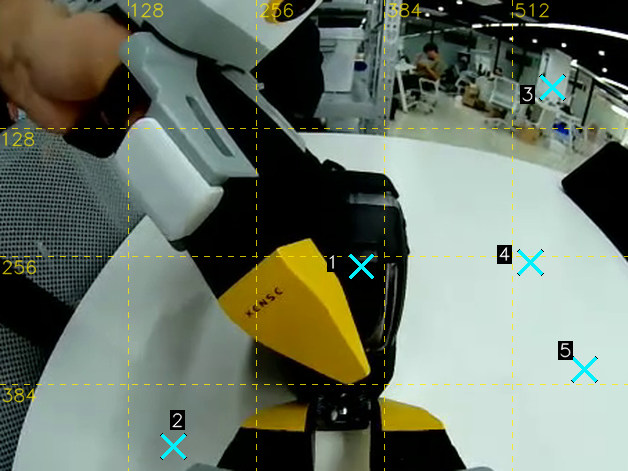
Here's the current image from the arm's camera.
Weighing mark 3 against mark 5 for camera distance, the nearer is mark 5.
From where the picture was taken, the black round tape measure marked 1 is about 3.9 inches away.
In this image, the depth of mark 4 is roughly 8.1 inches.
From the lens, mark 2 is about 4.0 inches away.
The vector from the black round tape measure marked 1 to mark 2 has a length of 4.9 inches.
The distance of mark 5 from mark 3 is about 232.9 inches.
